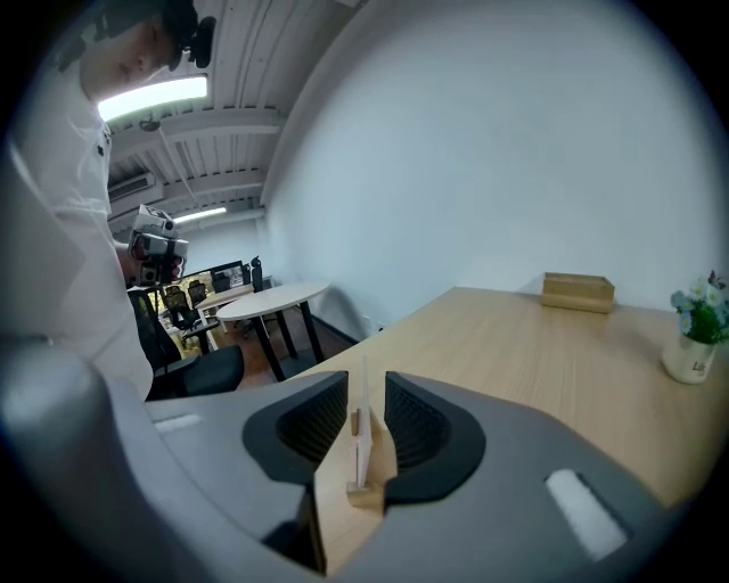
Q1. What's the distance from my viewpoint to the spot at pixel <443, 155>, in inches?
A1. I'd estimate 23.4 inches.

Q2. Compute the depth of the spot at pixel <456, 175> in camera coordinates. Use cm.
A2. About 59.1 centimeters.

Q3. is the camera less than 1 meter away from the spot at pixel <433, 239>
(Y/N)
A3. Y

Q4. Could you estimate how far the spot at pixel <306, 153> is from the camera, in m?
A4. That's 1.480 meters.

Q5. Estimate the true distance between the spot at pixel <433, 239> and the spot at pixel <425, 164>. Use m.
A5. Roughly 0.361 meters.

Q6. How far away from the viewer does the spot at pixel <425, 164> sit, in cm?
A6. About 67.5 centimeters from the camera.

